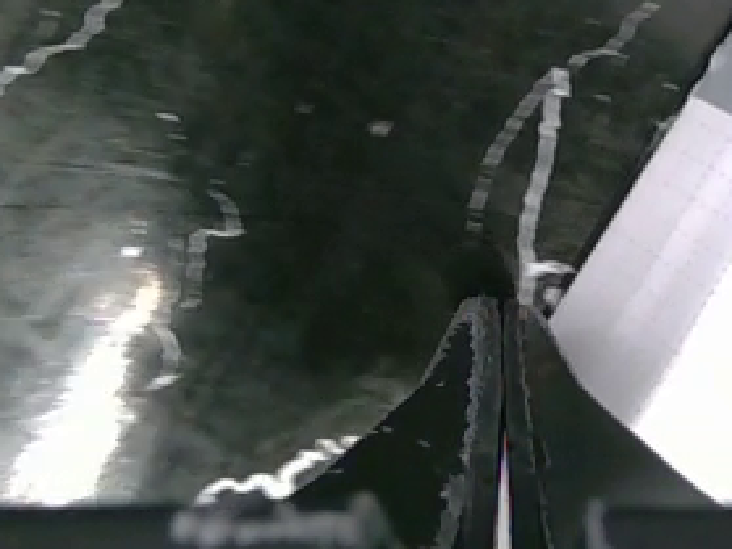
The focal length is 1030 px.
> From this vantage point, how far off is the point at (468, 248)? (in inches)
6 in.
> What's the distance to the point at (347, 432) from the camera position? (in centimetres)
16 cm.
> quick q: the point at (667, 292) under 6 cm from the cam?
No.
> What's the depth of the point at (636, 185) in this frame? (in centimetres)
15 cm.
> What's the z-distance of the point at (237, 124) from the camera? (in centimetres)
14 cm.
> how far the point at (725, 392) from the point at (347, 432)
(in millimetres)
56 mm.
